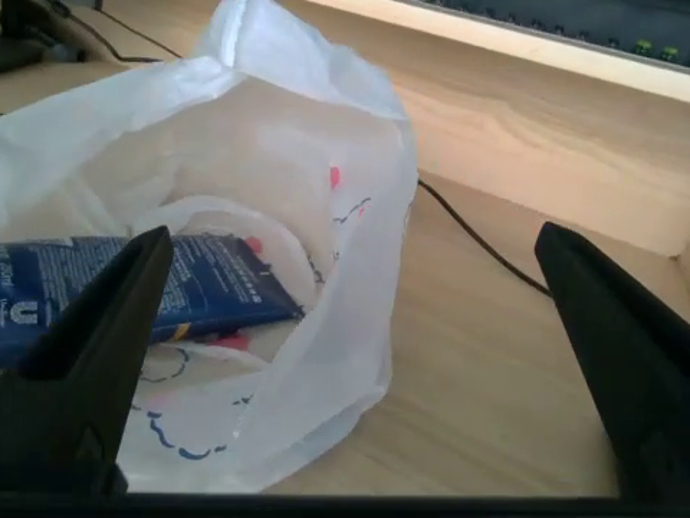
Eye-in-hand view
the depth at the spot at (x=199, y=259) (inches)?
Answer:
about 11.3 inches
Calculate the distance from the spot at (x=199, y=259) to the blue packet at (x=204, y=285). I need it in inches.
Answer:
about 0.9 inches
Compared with the spot at (x=571, y=209), is the spot at (x=187, y=338) closer to the camera?
Answer:
yes
Tell me how far into the scene the blue packet at (x=204, y=285) sits, measured from the camera. I need it in inches.
Answer:
about 10.7 inches
Checking: how far is the spot at (x=56, y=174) from my camera right now (inches)?
Answer:
about 11.4 inches
